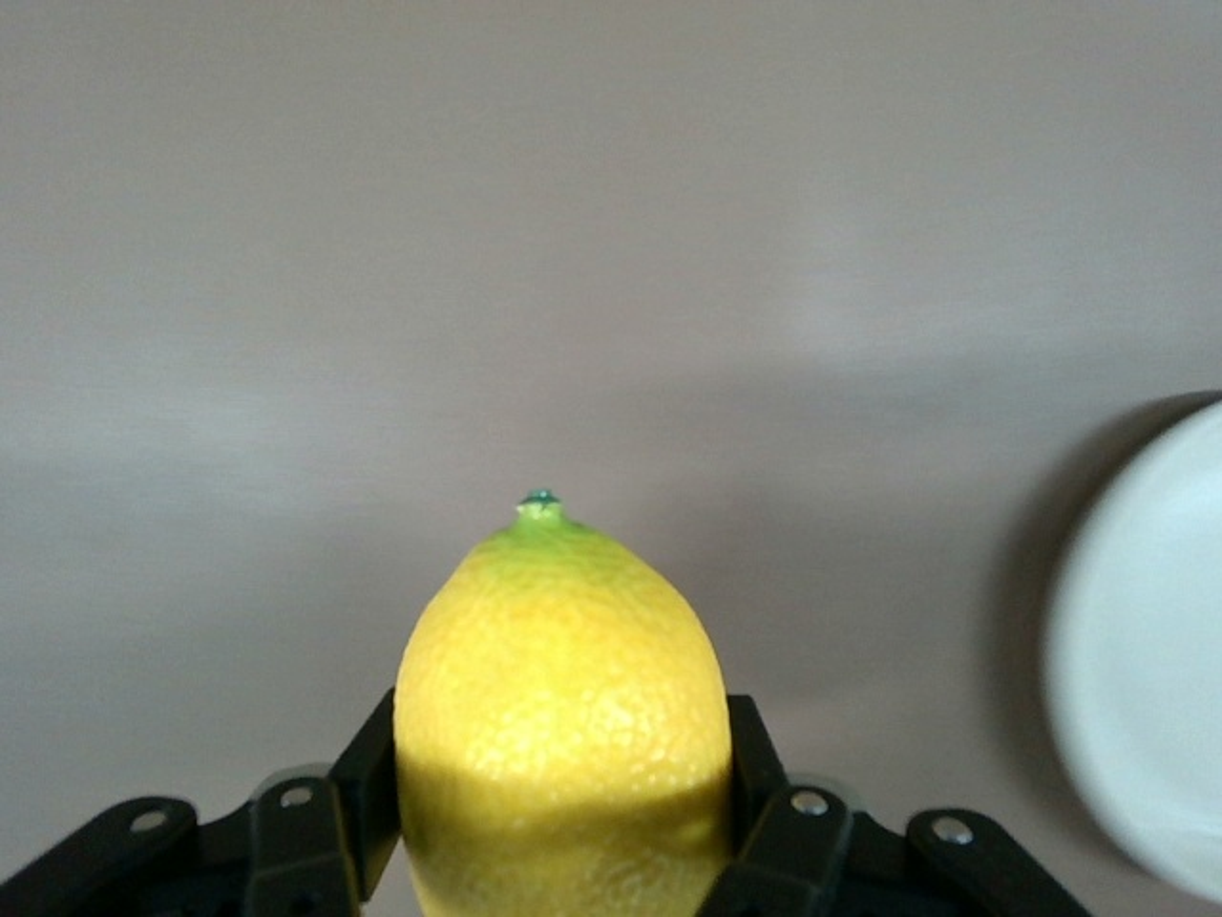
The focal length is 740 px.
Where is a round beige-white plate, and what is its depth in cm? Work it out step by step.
Pixel: (1135, 612)
Opposite edges: (1133, 459), (1133, 856)
Size in pixels = 856 - 459 = 397 px
Physical size ≈ 15.0 cm
Depth = focal length × physical size / size in pixels = 740 × 15.0 / 397 = 28.0 cm
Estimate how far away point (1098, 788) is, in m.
0.274
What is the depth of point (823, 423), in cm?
27.6
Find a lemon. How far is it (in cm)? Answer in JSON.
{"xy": [562, 725], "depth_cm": 10.9}
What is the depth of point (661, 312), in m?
0.269
